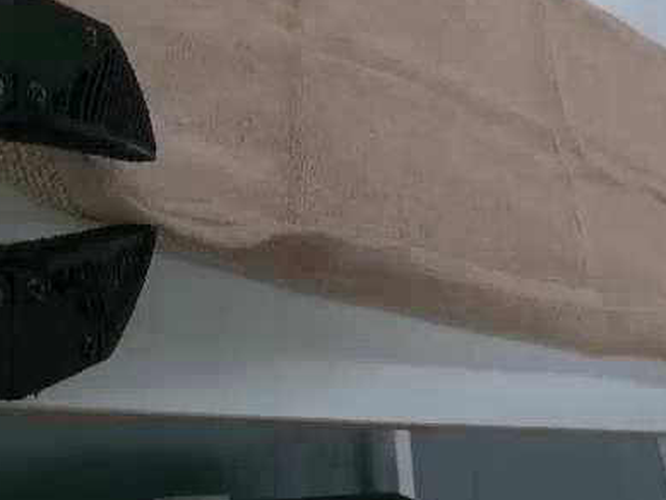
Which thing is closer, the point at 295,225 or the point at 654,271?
the point at 295,225

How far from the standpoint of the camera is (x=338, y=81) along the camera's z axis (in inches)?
12.78

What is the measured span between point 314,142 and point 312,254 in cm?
5.9

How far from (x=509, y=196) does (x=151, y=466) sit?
2.705 ft

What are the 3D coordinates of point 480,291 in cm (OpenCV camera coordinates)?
(6.9, 1.9, 31.5)

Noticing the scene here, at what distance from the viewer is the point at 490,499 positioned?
1325mm

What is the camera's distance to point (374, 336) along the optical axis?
287 millimetres

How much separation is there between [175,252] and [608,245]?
26.8 centimetres

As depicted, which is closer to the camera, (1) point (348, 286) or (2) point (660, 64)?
(1) point (348, 286)

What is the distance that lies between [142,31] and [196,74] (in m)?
0.027

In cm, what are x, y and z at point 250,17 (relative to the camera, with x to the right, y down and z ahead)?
(-3.9, -11.0, 31.3)

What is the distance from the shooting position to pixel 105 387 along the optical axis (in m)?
0.225

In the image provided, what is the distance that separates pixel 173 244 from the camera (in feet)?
0.828

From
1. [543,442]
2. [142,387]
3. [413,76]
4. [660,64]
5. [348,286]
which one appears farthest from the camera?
[543,442]

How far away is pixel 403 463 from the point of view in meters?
1.191

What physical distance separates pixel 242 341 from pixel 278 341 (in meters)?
0.015

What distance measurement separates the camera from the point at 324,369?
10.60 inches

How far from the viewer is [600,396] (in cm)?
35.3

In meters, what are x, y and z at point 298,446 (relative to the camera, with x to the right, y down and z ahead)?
(-0.054, 0.321, 1.147)

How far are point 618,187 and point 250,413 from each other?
0.302 m

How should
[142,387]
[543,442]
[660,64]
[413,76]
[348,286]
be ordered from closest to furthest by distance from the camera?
1. [142,387]
2. [348,286]
3. [413,76]
4. [660,64]
5. [543,442]

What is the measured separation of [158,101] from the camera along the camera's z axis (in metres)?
0.269
